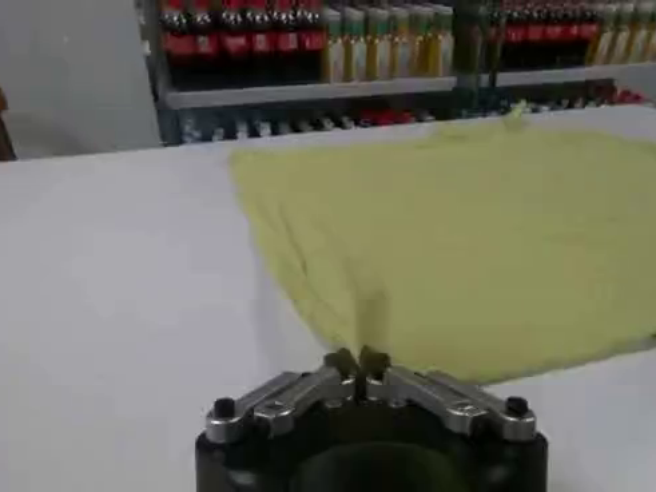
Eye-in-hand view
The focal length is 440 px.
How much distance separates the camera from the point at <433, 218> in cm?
39.7
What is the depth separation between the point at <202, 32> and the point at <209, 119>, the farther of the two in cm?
29.2
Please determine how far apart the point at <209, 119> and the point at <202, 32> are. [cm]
33.4
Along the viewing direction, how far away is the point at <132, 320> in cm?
28.2
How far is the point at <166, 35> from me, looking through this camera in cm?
119.5
